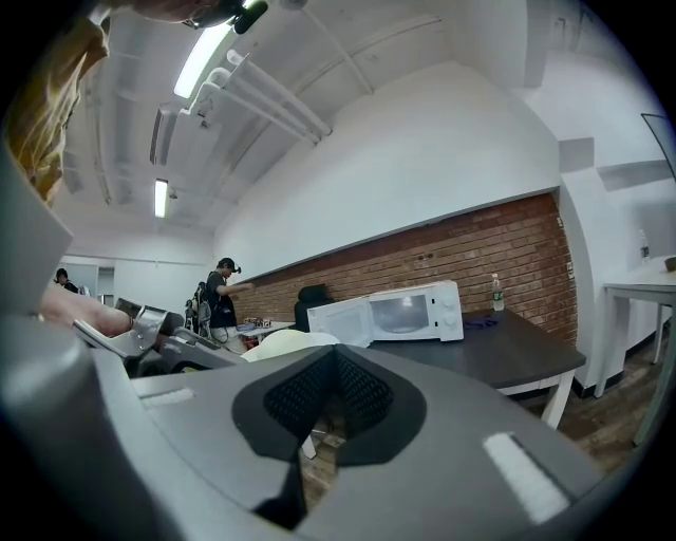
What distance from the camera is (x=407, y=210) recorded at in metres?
1.06

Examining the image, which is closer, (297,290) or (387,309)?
(387,309)

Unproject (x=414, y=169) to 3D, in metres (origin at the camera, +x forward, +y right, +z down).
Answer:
(1.019, 0.568, -0.741)

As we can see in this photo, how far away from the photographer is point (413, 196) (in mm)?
1033

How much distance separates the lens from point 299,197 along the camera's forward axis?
172.9cm

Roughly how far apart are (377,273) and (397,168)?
2.840 ft

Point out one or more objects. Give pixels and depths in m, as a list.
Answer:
- dish [289,343]: 0.184 m
- microwave [408,313]: 0.753 m

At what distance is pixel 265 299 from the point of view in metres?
2.32

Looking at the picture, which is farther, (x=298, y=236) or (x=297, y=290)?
(x=297, y=290)

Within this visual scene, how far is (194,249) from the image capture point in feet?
11.10

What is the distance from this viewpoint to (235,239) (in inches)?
111.69

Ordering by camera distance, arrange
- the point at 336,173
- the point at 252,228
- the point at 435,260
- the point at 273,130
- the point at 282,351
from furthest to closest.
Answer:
the point at 252,228, the point at 273,130, the point at 336,173, the point at 435,260, the point at 282,351

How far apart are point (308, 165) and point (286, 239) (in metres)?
0.92

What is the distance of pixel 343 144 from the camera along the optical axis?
139.7 centimetres

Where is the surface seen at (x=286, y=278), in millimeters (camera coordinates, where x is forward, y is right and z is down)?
(2011, -672, 129)

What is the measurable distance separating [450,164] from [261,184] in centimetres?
260.6

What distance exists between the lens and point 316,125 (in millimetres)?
1422

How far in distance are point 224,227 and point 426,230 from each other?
415.4 cm
